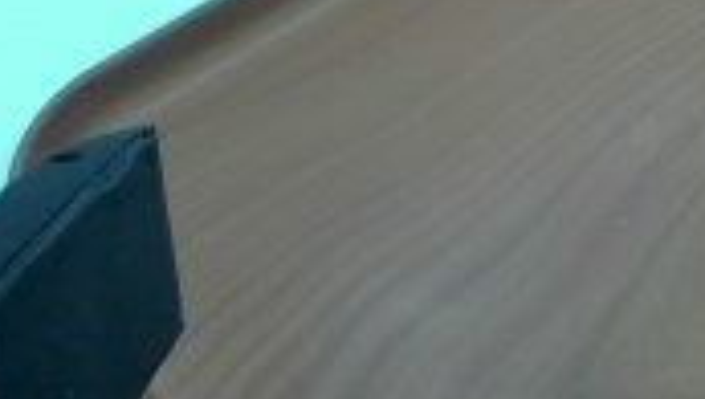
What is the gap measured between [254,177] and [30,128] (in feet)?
0.167

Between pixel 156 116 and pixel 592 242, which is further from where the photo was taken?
pixel 156 116

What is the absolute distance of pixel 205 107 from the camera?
216 mm

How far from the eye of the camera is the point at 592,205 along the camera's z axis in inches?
7.51

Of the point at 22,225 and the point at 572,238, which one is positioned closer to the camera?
the point at 22,225

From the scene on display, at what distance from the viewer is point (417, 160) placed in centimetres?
20.2

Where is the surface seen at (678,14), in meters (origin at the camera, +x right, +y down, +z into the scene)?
(0.080, -0.046, 0.210)

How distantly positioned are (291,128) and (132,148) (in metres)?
0.109

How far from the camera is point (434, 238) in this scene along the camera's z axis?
19.3 cm

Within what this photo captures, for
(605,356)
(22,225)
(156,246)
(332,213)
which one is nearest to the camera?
(22,225)

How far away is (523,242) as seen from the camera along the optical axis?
18.9 centimetres

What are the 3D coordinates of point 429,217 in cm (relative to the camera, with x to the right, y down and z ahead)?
(1.8, 0.4, 19.5)

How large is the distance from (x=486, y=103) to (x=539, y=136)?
0.050ft

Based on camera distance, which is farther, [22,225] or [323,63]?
[323,63]

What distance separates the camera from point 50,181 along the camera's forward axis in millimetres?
94

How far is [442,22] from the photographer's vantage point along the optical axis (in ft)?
0.715

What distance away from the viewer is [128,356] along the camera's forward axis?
98 millimetres

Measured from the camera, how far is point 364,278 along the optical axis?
0.191m

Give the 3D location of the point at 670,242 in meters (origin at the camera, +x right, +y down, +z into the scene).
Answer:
(0.069, 0.009, 0.184)

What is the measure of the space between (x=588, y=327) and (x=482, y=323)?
2.2 centimetres

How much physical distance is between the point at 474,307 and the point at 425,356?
1.5 centimetres

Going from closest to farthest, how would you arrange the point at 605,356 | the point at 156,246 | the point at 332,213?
the point at 156,246 → the point at 605,356 → the point at 332,213

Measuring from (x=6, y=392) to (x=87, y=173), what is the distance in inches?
1.07
